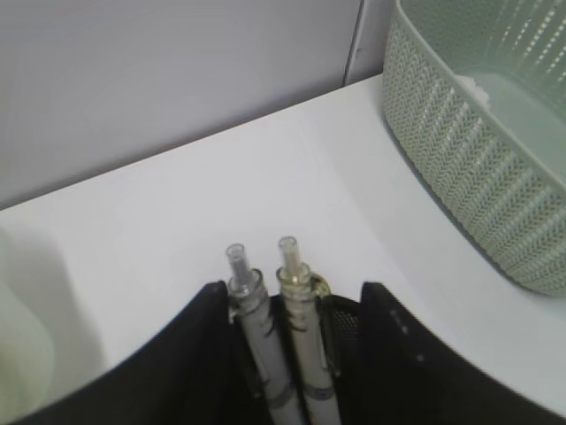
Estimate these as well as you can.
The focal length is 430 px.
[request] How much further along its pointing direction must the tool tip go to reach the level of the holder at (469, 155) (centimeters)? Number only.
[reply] 12.2
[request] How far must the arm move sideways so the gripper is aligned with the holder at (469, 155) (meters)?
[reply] 0.094 to the right
